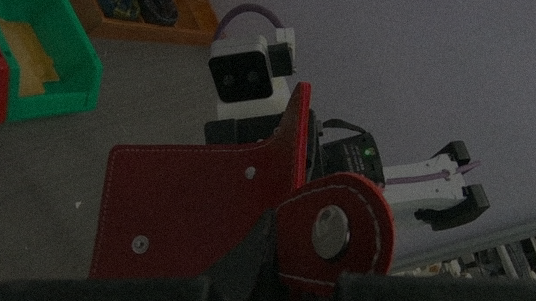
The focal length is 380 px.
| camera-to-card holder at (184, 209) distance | 185 millimeters |
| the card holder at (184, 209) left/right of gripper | left |
